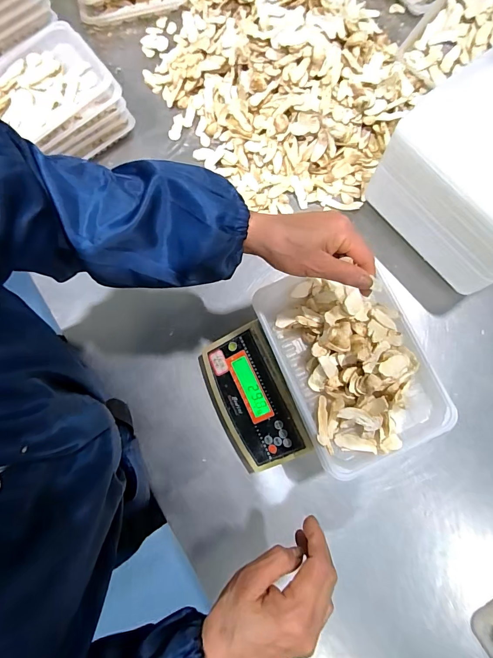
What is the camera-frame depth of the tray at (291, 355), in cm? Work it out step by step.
Edge pixels: (288, 276), (382, 466)
True size across the view: about 24.4 cm
Size in the image = sqrt((382 - 288)^2 + (466 - 276)^2) = 212 px
Focal length: about 350 px
Distance = focal length * true size / size in the image = 350 * 24.4 / 212 = 40.3 cm
